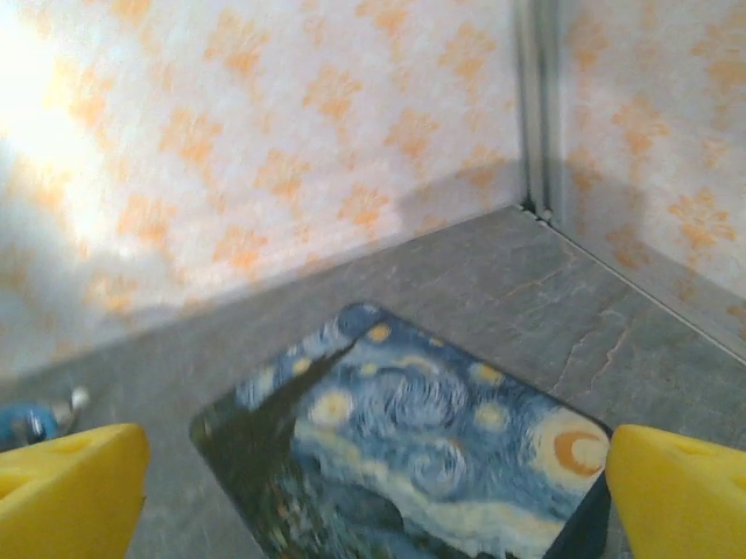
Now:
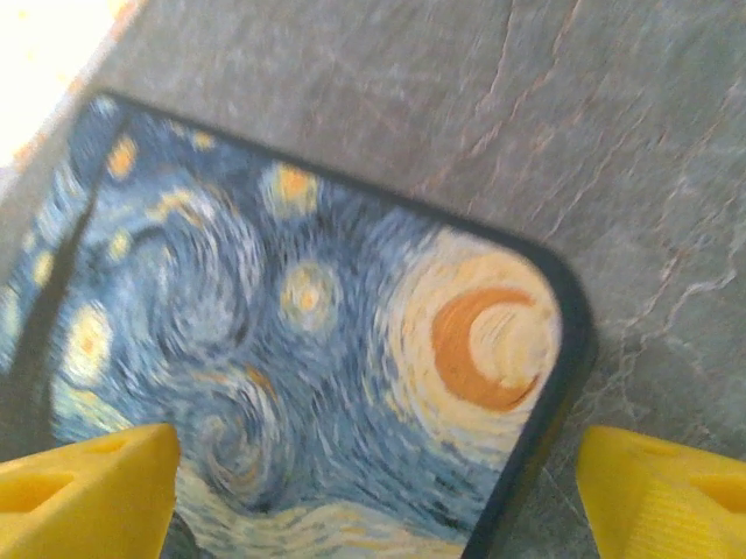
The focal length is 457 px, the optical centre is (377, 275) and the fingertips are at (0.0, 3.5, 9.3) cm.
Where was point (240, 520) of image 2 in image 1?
[434, 505]
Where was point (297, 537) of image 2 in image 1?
[471, 515]
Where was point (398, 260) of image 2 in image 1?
[540, 413]
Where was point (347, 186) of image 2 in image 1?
[517, 381]
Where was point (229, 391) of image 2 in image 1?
[436, 446]
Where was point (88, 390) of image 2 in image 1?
[327, 431]
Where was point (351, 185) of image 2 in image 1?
[519, 381]
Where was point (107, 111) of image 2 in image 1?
[371, 311]
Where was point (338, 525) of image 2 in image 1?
[497, 512]
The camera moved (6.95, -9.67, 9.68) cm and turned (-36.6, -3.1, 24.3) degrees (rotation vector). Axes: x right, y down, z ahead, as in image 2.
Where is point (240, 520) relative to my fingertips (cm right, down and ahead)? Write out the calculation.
Match in image 1: (434, 505)
Lens distortion: small
Corrected for the turn = (434, 505) rotated by (36.6, 3.1, -24.3) degrees = (478, 159)
Shift in y = 159 - 520 = -361 px
Pixels from centre = 159 - 275 = -116 px
Depth = (focal length * move down - pixels from centre * move ahead) / shift = (457 * (-9.67) - (-116) * 9.68) / (-361) = (-4419.19 - (-1122.88)) / (-361) = -3296.31 / (-361) = 9.1 cm
Right of the camera = (x - centre x) * depth / focal length = (240 - 377) * 9.1 / 457 = -2.7 cm
Down from the camera = (y - centre y) * depth / focal length = (520 - 275) * 9.1 / 457 = 4.9 cm
Offset = (right, down, depth) - fingertips = (-2.7, 4.9, 9.1) - (0.0, 3.5, 9.3) = (-2.7, 1.4, -0.2) cm
Between the fingers? maybe
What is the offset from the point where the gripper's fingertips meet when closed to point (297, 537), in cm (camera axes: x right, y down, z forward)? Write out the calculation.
Match in image 1: (471, 515)
Lens distortion: small
Corrected for the turn = (471, 515) rotated by (36.6, 3.1, -24.3) degrees = (513, 152)
Shift in y = 152 - 537 = -385 px
Pixels from centre = 152 - 275 = -123 px
Depth = (focal length * move down - pixels from centre * move ahead) / shift = (457 * (-9.67) - (-123) * 9.68) / (-385) = (-4419.19 - (-1190.64)) / (-385) = -3228.55 / (-385) = 8.4 cm
Right of the camera = (x - centre x) * depth / focal length = (297 - 377) * 8.4 / 457 = -1.5 cm
Down from the camera = (y - centre y) * depth / focal length = (537 - 275) * 8.4 / 457 = 4.8 cm
Offset = (right, down, depth) - fingertips = (-1.5, 4.8, 8.4) - (0.0, 3.5, 9.3) = (-1.5, 1.3, -0.9) cm
Between the fingers? yes
